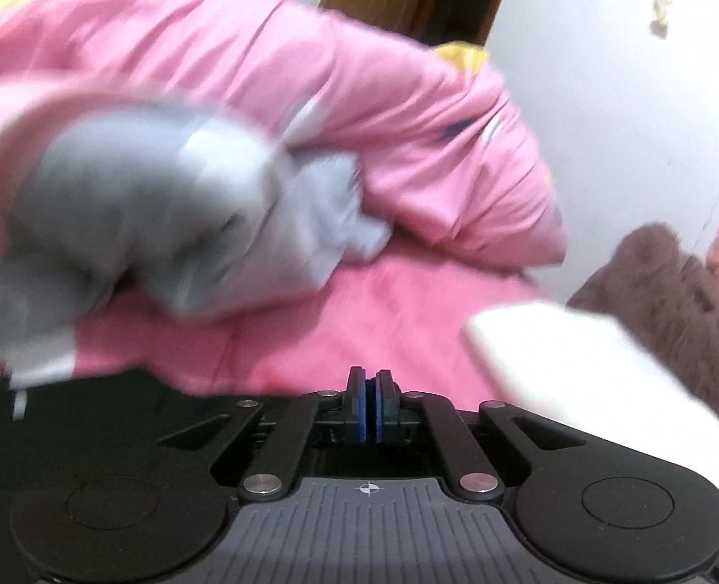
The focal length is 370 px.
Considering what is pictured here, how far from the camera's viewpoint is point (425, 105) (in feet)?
1.080

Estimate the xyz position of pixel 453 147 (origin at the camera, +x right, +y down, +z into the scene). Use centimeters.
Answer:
(9.9, -15.3, 35.6)

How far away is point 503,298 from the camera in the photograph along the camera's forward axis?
39.7cm

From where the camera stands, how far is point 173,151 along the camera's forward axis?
0.125 m

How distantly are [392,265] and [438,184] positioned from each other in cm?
10.0

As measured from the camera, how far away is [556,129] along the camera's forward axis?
3.532ft

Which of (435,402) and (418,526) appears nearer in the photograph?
(418,526)

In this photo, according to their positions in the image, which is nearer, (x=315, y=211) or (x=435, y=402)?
(x=435, y=402)

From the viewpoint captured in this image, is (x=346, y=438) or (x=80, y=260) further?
(x=80, y=260)

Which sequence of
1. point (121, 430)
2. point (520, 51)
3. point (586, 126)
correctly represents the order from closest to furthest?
1. point (121, 430)
2. point (586, 126)
3. point (520, 51)

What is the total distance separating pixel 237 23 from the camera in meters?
0.207

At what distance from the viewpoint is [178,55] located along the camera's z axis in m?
0.183

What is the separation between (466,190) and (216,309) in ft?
0.941

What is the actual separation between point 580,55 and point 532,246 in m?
1.095

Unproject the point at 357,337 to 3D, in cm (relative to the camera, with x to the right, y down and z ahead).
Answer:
(-0.1, 3.4, 27.3)

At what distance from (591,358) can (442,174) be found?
237 millimetres

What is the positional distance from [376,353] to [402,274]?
125 millimetres

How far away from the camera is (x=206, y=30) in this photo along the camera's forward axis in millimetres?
193

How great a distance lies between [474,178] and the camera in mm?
370

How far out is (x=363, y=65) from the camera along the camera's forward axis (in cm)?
26.8

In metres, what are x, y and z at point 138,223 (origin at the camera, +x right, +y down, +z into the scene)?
(-0.098, -0.030, 0.138)

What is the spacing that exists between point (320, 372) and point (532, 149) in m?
0.371

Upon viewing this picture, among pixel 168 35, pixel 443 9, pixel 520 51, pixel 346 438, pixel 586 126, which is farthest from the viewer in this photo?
pixel 443 9
